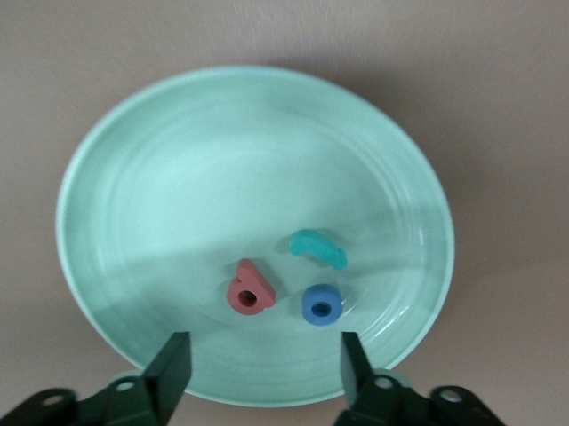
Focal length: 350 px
[INFO] the surface at (540, 126) depth estimate: 0.166 meters
[INFO] distant one of the surface at (304, 105), the surface at (252, 358): the surface at (252, 358)
[INFO] 3D dist the surface at (404, 135) to the surface at (252, 358): 0.162 meters
[INFO] the surface at (54, 49) depth estimate: 0.159 meters
